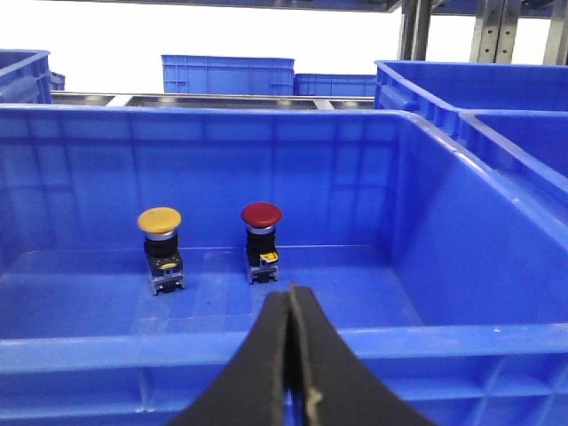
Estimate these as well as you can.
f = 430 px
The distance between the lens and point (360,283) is 430 mm.
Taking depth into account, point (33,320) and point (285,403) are 364 mm apart.
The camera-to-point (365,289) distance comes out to 422 mm.
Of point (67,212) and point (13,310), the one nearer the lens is point (13,310).
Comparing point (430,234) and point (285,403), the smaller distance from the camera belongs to point (285,403).
